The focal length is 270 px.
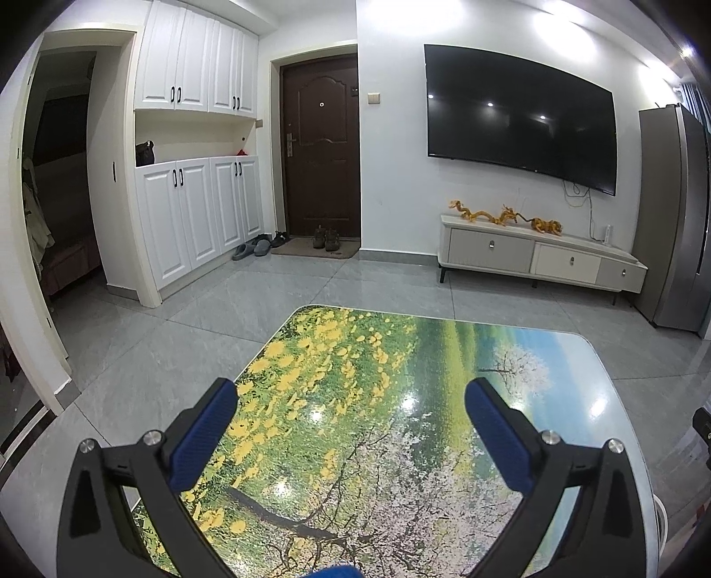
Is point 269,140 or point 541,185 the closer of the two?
point 541,185

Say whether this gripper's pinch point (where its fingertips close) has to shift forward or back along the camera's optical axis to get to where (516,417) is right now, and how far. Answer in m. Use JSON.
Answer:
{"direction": "back", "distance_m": 0.058}

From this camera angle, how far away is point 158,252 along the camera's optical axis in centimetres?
146.6

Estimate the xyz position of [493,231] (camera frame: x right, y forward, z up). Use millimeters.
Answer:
(881, 1501, 421)

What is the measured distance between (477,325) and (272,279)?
1.619m

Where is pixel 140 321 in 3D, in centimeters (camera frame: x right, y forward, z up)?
(-135.5, 136.5, -13.8)

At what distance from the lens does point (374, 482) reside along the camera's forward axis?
0.220m

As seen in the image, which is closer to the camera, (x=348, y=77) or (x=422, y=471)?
(x=422, y=471)

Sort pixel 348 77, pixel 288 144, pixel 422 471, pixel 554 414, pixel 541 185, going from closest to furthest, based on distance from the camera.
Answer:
pixel 422 471 → pixel 554 414 → pixel 541 185 → pixel 348 77 → pixel 288 144

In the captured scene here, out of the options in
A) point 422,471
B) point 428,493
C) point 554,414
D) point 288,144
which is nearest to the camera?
point 428,493

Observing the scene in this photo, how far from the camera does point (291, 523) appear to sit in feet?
0.585

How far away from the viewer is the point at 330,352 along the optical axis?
0.408 meters

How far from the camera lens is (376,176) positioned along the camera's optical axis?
1.839 m

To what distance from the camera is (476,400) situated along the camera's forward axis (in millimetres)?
93

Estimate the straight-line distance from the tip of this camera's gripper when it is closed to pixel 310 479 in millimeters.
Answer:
174

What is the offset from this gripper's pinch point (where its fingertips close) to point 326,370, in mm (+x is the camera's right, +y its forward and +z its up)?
(-35, 241, -64)

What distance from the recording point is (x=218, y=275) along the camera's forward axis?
196.8 centimetres

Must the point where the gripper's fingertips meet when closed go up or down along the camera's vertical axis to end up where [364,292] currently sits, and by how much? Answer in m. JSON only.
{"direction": "up", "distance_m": 0.079}

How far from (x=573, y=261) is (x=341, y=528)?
2.010 m

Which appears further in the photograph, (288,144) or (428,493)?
(288,144)

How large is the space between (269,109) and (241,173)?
738mm

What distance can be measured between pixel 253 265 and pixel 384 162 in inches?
51.43

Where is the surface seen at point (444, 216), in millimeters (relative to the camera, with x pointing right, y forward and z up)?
(618, 1699, 555)

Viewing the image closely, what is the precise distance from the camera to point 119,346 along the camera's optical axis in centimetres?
112.8

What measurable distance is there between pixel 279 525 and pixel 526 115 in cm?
219.6

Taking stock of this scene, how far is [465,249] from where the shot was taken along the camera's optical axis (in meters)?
1.600

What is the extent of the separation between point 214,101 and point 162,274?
1.458 meters
